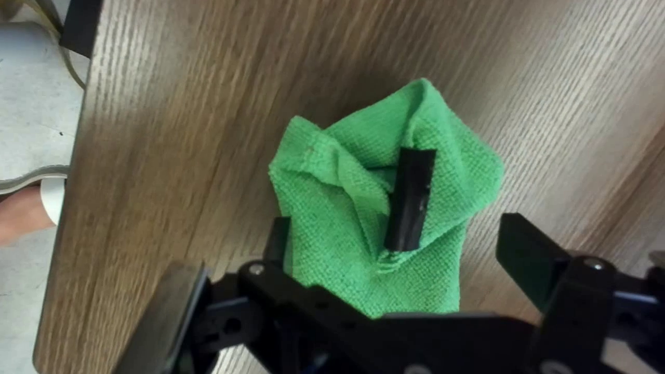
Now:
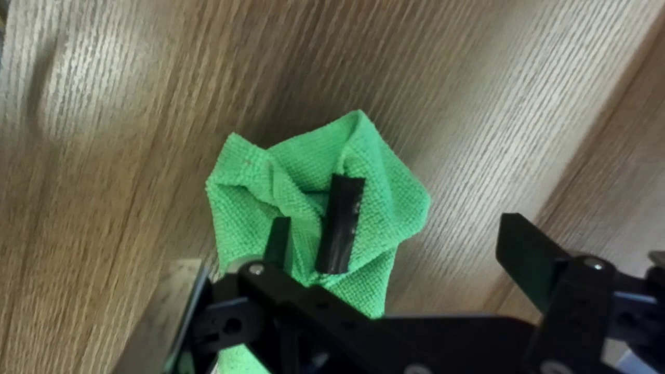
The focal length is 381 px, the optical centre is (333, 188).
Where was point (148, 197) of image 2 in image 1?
[230, 167]
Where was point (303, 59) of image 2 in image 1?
[390, 23]
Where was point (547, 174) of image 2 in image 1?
[633, 147]
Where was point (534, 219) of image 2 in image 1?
[616, 195]
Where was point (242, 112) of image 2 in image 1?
[326, 80]
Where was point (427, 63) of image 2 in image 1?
[516, 26]
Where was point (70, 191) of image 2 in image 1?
[156, 161]
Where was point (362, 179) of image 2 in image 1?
moved
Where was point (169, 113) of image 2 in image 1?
[255, 80]
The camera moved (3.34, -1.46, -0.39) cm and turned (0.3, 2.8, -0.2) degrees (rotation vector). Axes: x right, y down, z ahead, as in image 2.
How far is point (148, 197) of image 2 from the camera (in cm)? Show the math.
In image 1: (230, 167)
Lens distortion: small
Corrected for the turn = (230, 167) rotated by (-0.3, -2.8, 0.2) degrees = (210, 168)
Parallax in x = 210 − 148 = 62 px
Pixels from centre = 210 − 333 = -123 px
Depth = (focal length × move right − pixels from centre × move ahead) ÷ parallax = (381 × 3.34 − (-123) × (-0.39)) ÷ 62 = (1272.54 − 47.97) ÷ 62 = 1224.57 ÷ 62 = 19.8 cm
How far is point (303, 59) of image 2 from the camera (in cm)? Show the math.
In image 1: (390, 23)
Lens distortion: small
Corrected for the turn = (390, 23) rotated by (-0.3, -2.8, 0.2) degrees = (372, 27)
Parallax in x = 372 − 303 = 69 px
Pixels from centre = 372 − 333 = 39 px
Depth = (focal length × move right − pixels from centre × move ahead) ÷ parallax = (381 × 3.34 − 39 × (-0.39)) ÷ 69 = (1272.54 − (-15.21)) ÷ 69 = 1287.75 ÷ 69 = 18.7 cm
